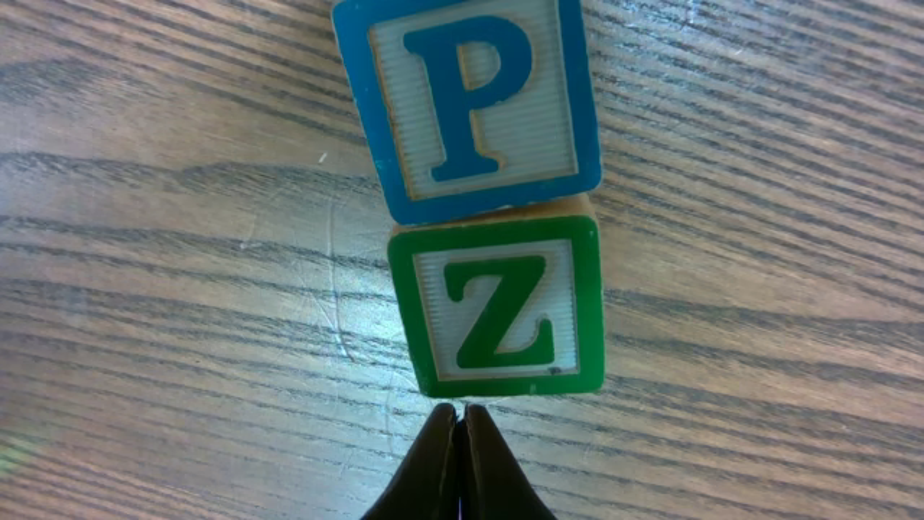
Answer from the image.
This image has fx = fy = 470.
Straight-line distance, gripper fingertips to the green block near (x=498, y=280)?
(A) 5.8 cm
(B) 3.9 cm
B

